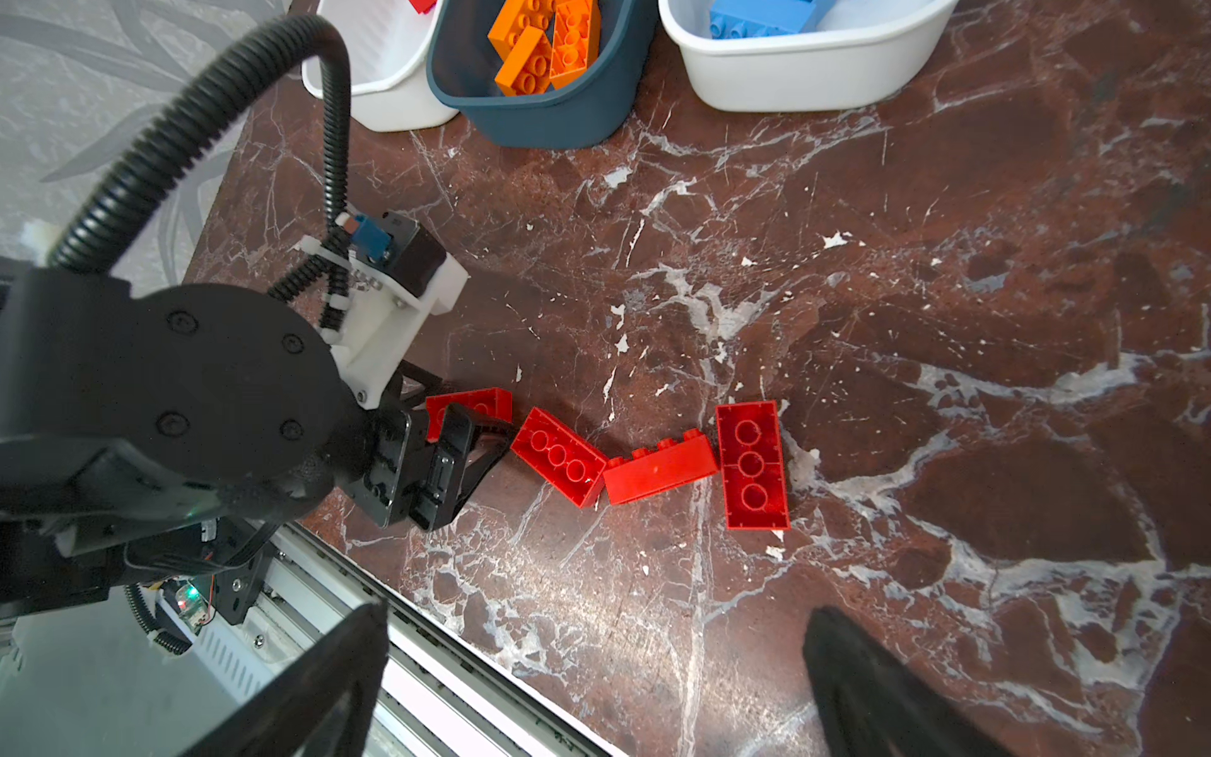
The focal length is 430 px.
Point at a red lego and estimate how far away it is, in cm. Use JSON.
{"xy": [750, 434], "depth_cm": 23.7}
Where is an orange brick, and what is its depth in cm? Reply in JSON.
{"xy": [523, 77], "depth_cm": 34.1}
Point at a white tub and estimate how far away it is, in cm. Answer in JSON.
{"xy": [839, 67], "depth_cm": 23.2}
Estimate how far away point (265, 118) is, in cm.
53.5
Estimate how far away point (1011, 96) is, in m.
0.237
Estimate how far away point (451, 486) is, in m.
0.233
